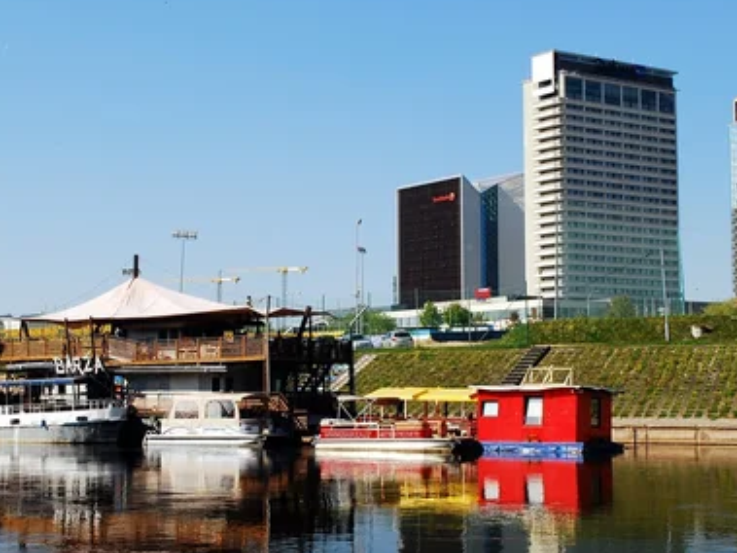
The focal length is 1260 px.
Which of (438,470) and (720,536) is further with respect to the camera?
(438,470)

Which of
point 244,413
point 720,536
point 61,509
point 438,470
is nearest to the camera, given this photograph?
point 720,536

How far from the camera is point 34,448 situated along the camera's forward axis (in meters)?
70.3

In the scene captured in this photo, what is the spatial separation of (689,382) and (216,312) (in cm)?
2831

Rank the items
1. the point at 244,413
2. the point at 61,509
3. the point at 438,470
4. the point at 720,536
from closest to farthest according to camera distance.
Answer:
the point at 720,536 < the point at 61,509 < the point at 438,470 < the point at 244,413

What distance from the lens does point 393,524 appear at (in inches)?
1317

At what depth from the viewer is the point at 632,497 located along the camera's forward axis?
40.1m

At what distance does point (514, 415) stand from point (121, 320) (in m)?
30.3

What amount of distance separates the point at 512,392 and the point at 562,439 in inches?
130

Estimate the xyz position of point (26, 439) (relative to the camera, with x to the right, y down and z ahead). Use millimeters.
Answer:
(-19757, 9377, 72009)

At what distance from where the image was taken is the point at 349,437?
2341 inches

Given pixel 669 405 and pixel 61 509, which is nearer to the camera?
pixel 61 509

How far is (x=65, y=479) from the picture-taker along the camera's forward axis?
4971 centimetres

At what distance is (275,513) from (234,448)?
2789 cm

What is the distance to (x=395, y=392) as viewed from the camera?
63.9 meters

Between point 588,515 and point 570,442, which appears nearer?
point 588,515

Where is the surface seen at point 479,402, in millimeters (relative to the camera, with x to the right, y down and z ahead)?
(5184, 5875, 58838)

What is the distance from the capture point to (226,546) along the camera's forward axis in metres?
29.5

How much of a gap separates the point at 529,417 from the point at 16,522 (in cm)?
2753

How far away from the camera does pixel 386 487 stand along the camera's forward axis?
4402 centimetres

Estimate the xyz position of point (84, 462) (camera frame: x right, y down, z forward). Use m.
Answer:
(-13.58, 8.89, 59.70)

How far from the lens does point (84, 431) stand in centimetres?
6998

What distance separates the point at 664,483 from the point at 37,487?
2289 cm
